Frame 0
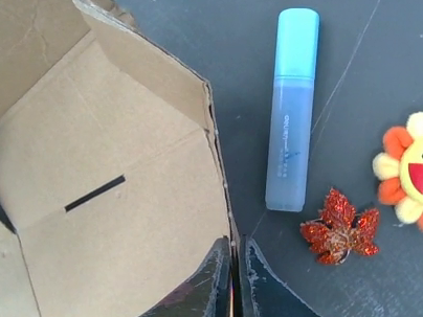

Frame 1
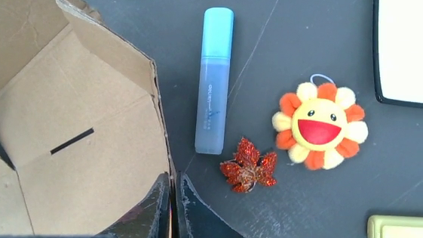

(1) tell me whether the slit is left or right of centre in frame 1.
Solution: left
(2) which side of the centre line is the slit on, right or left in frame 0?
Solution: left
